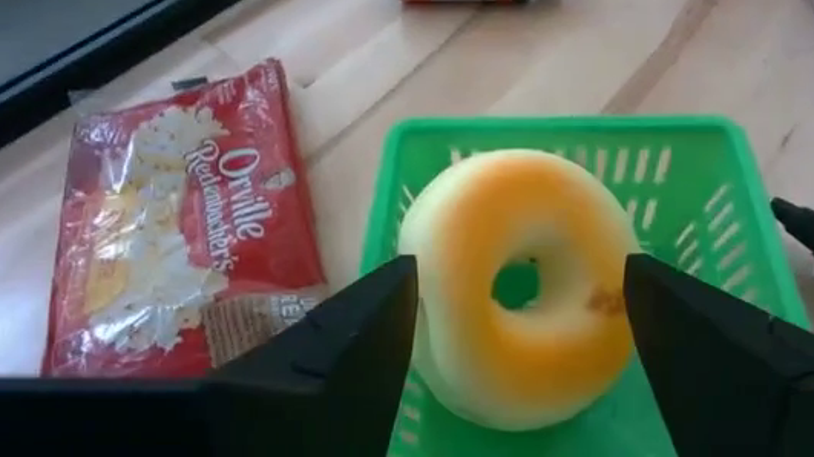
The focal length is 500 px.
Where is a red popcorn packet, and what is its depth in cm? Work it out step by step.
Pixel: (170, 236)
Edge pixels: (56, 255), (310, 201)
Apparent span = √((310 - 56)² + (255 - 201)²) = 260 px
Real span ≈ 9.9 cm
Distance = focal length × real span / apparent span = 500 × 9.9 / 260 = 19.0 cm
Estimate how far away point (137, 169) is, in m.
0.209
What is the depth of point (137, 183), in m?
0.205
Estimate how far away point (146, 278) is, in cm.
17.7
